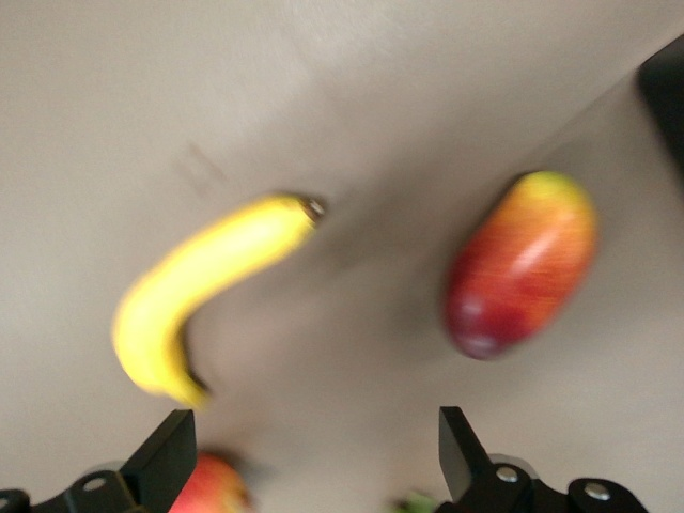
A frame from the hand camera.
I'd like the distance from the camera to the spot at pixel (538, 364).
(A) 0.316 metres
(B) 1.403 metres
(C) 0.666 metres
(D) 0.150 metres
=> A
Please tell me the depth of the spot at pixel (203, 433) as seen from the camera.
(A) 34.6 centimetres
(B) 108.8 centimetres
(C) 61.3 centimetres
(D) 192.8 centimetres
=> A
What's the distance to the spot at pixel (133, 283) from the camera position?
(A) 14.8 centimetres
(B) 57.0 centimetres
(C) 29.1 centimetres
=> C
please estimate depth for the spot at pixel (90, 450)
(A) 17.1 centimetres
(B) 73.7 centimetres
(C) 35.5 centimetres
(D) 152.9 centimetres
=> C
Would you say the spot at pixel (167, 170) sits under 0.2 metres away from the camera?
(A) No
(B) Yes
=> A
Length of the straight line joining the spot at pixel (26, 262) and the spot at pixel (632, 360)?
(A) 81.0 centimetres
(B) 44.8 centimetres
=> B
